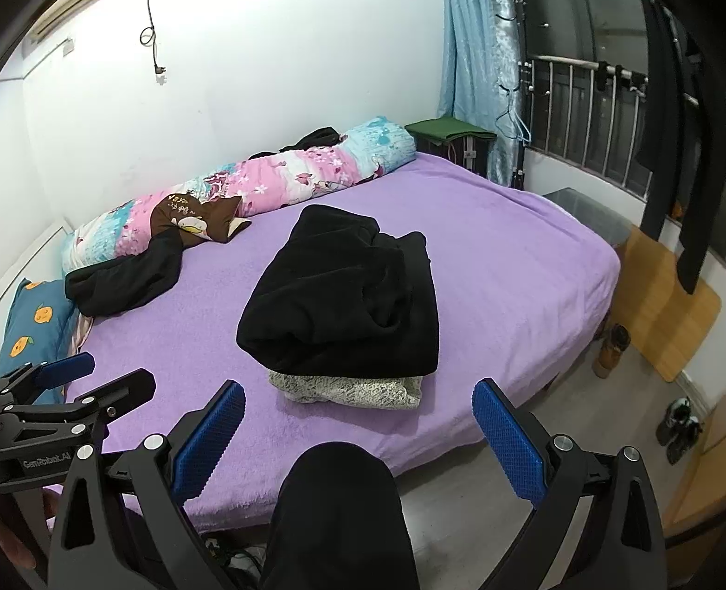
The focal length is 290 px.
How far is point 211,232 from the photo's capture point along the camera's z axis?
41.08 inches

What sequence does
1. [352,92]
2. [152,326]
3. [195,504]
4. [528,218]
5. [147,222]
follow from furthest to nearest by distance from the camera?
1. [352,92]
2. [147,222]
3. [528,218]
4. [152,326]
5. [195,504]

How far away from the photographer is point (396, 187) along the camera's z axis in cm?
121.5

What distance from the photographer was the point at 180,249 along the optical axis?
0.97 metres

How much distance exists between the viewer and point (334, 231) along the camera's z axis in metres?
0.50

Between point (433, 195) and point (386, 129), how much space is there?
1.766 feet

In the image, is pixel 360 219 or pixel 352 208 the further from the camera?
pixel 352 208

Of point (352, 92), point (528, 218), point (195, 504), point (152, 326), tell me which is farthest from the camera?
point (352, 92)

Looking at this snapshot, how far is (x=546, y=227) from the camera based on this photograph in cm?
80.1

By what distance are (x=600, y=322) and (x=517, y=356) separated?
51.8 cm

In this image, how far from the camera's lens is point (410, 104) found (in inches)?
63.17

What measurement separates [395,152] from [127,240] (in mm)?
1359

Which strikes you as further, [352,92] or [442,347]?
[352,92]

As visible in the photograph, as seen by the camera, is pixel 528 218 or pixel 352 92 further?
pixel 352 92

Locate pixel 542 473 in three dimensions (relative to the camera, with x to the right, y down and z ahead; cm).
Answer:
(5.4, 5.2, 6.1)

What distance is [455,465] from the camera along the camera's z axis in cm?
76.5

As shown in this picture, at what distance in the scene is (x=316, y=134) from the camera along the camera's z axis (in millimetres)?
1465

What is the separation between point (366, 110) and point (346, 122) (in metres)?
0.16

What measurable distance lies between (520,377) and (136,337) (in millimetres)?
1049

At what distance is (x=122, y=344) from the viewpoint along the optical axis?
0.64 m

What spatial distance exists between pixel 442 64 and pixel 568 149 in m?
1.02

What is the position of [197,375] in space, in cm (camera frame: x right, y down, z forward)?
(-37.0, 17.6, 55.6)

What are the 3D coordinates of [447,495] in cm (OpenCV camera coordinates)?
(26.0, 60.0, 69.5)
